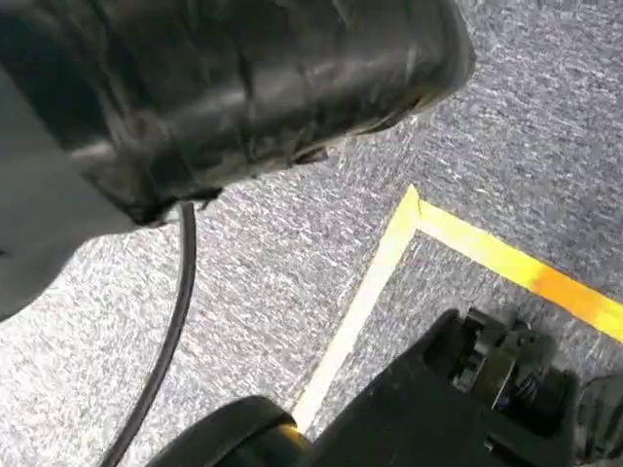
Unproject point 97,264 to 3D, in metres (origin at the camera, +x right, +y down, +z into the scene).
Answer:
(-0.240, 0.035, 0.496)

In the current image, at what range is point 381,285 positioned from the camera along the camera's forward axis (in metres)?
0.393

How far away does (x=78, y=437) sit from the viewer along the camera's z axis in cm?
48.1

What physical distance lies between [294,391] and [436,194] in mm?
231

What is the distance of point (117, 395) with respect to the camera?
0.472 meters

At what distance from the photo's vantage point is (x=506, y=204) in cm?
36.5

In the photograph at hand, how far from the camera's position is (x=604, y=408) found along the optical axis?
310 millimetres

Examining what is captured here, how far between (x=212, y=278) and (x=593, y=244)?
14.14 inches

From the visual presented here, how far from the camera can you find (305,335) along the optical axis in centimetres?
41.0

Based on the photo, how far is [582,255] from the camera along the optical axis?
0.339 meters

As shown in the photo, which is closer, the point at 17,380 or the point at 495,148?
the point at 495,148

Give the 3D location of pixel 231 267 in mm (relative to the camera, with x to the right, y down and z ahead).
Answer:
(-82, 35, 444)

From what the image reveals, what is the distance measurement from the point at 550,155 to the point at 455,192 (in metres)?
0.088

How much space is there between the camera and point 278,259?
1.408 ft

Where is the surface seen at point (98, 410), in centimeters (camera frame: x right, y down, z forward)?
(-23.1, 19.3, 47.7)

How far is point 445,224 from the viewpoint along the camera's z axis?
38.1 cm

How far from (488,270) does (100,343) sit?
41.7 centimetres

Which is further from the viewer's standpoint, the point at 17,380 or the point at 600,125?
the point at 17,380

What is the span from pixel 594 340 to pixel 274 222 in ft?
1.004

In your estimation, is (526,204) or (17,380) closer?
(526,204)

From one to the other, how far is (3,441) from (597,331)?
642mm
